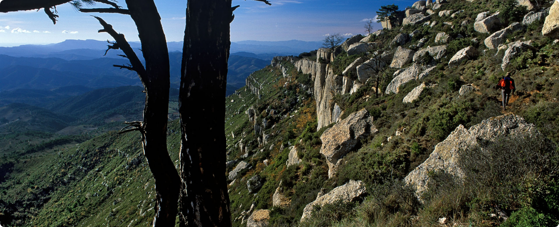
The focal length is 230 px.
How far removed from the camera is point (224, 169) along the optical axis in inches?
123

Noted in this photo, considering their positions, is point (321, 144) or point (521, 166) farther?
point (321, 144)

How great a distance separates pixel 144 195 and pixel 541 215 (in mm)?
48253

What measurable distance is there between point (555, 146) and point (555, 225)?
12.0ft

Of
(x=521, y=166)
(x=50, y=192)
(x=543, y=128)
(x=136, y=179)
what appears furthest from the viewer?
(x=50, y=192)

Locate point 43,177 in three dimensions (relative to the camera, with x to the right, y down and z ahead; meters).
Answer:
(-80.96, 22.05, 78.56)

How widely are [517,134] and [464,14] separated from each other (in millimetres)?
25415

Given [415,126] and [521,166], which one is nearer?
[521,166]

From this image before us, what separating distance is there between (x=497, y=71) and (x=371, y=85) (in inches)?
363

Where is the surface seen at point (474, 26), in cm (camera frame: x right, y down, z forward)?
(1699, -758, 1995)

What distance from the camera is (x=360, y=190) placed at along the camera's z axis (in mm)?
8508

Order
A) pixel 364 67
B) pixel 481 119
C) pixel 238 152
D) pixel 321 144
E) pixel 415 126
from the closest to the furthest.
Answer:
pixel 481 119, pixel 415 126, pixel 321 144, pixel 364 67, pixel 238 152

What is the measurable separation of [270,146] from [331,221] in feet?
84.3

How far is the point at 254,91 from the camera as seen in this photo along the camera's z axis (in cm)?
7775

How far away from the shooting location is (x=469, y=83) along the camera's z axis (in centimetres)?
1204

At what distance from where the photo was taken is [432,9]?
36.1 metres

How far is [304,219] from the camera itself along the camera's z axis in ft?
25.8

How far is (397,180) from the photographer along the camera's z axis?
7.15m

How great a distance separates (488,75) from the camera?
1191cm

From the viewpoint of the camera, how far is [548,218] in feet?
11.1

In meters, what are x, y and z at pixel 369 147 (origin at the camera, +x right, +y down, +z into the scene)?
(4.49, 1.71, 11.48)

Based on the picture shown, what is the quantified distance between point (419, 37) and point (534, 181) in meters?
24.8

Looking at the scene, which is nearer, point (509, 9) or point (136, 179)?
point (509, 9)
